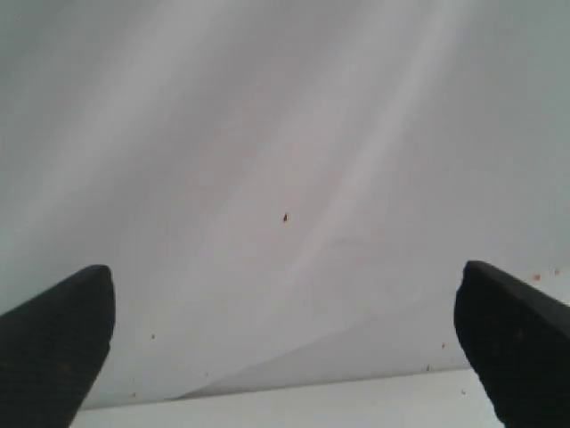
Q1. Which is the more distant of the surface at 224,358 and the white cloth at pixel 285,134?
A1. surface at 224,358

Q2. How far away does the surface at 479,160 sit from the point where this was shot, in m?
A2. 0.418

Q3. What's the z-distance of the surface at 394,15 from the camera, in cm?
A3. 34.8

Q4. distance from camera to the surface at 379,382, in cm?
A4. 48.1

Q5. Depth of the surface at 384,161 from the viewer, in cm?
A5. 39.5

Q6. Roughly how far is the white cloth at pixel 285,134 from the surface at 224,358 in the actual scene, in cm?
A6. 23.1

